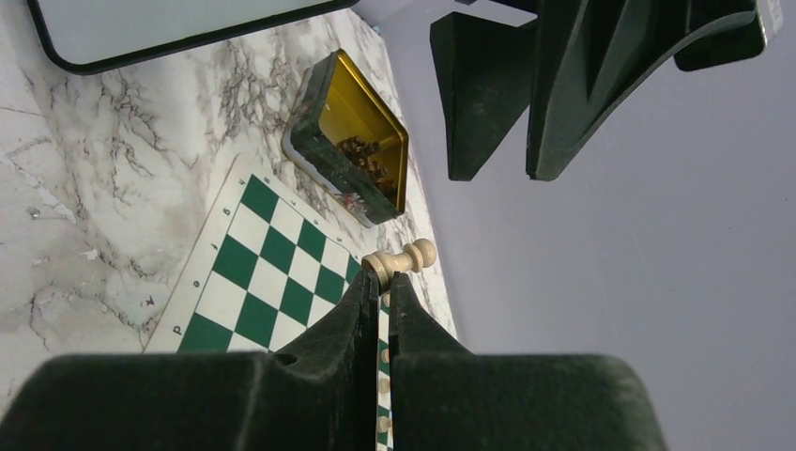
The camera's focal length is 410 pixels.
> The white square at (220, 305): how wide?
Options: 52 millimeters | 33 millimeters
33 millimeters
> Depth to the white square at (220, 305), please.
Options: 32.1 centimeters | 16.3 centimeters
32.1 centimeters
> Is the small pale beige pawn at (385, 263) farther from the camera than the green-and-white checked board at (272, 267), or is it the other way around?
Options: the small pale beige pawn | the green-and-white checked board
the green-and-white checked board
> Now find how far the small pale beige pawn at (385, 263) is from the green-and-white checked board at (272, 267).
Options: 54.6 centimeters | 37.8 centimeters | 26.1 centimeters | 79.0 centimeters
26.1 centimeters
